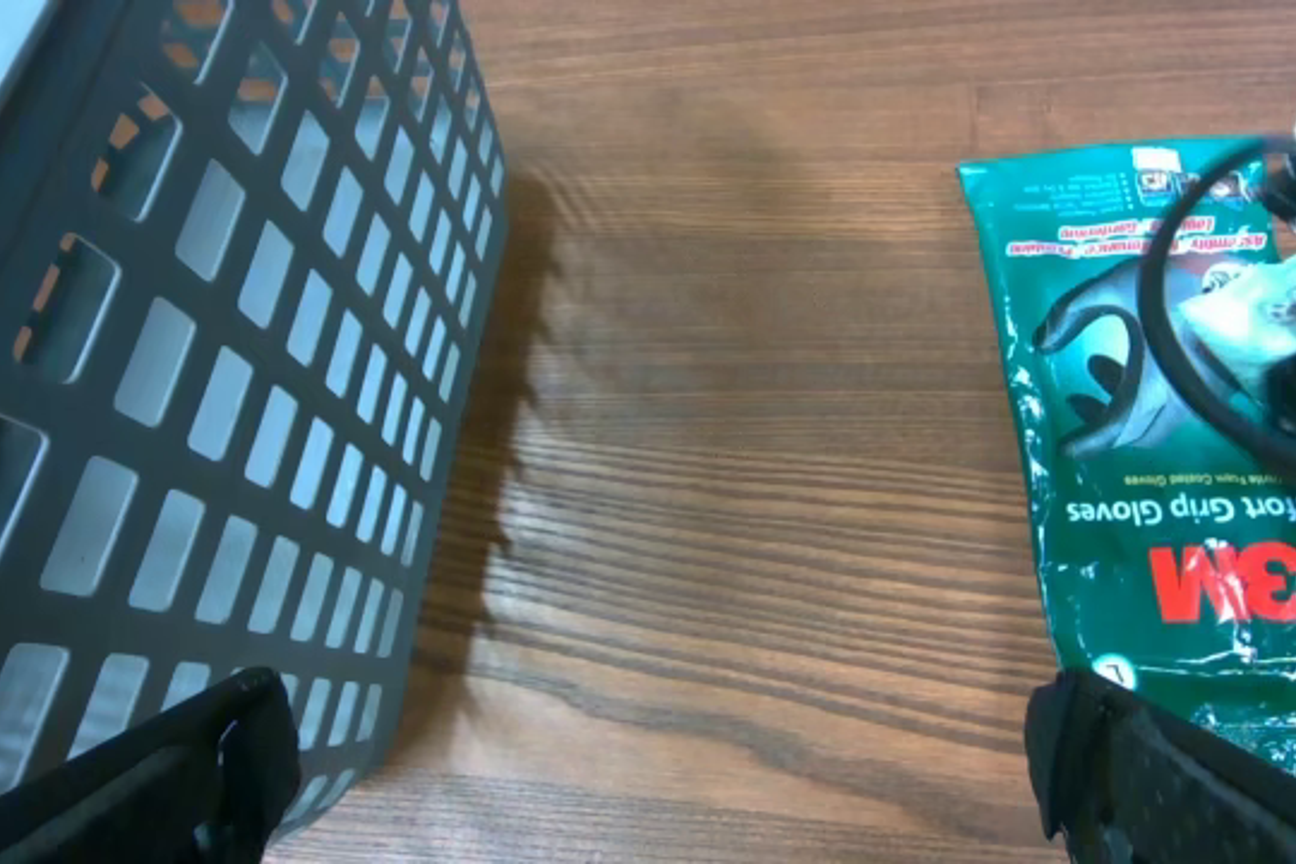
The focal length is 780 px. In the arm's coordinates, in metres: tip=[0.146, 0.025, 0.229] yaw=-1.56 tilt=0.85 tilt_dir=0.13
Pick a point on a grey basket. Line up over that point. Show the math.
Grey basket: pixel (205, 214)
Going straight down, the gripper lands at: (751, 737)
Offset right in the image ~ -0.112 m
Offset up in the image ~ 0.108 m
Image right, in the arm's axes = (cos(yaw), sin(yaw)) = (cos(-1.56), sin(-1.56)) = (0.011, -1.000)
Image up, in the arm's axes = (-sin(yaw), cos(yaw)) = (1.000, 0.011)
Move = offset right * image right + offset up * image up = -0.112 * (0.011, -1.000) + 0.108 * (1.000, 0.011) = (0.107, 0.113) m
Target = tip + move = (0.146, 0.025) + (0.107, 0.113) = (0.253, 0.138) m
Length of the move = sqrt(0.107**2 + 0.113**2) = 0.156 m
Already lined up (within 0.02 m)? 0.156 >= 0.02, so no
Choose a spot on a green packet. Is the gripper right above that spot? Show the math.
Green packet: pixel (1230, 603)
Going straight down, the gripper lands at: (751, 737)
Offset right in the image ~ 0.189 m
Offset up in the image ~ 0.048 m
Image right, in the arm's axes = (cos(yaw), sin(yaw)) = (cos(-1.56), sin(-1.56)) = (0.011, -1.000)
Image up, in the arm's axes = (-sin(yaw), cos(yaw)) = (1.000, 0.011)
Move = offset right * image right + offset up * image up = 0.189 * (0.011, -1.000) + 0.048 * (1.000, 0.011) = (0.050, -0.188) m
Target = tip + move = (0.146, 0.025) + (0.050, -0.188) = (0.196, -0.163) m
Length of the move = sqrt(0.050**2 + (-0.188)**2) = 0.195 m
Lined up (within 0.02 m)? 0.195 >= 0.02, so no
